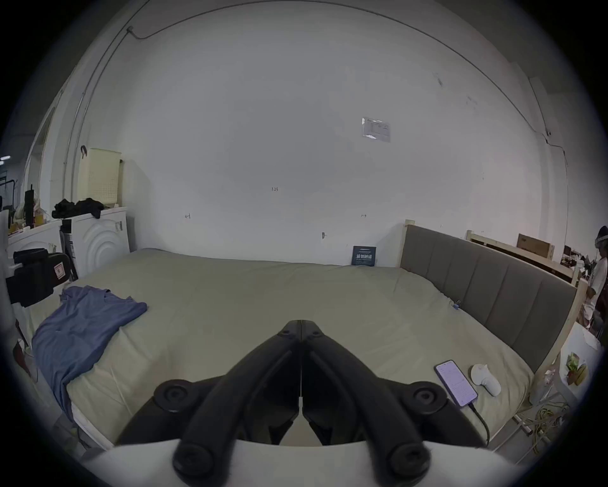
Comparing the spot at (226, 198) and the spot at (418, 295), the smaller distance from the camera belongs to the spot at (418, 295).
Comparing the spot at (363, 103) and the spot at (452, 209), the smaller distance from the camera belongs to the spot at (363, 103).
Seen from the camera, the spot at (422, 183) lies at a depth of 1135 mm.
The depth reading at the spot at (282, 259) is 1204 mm.
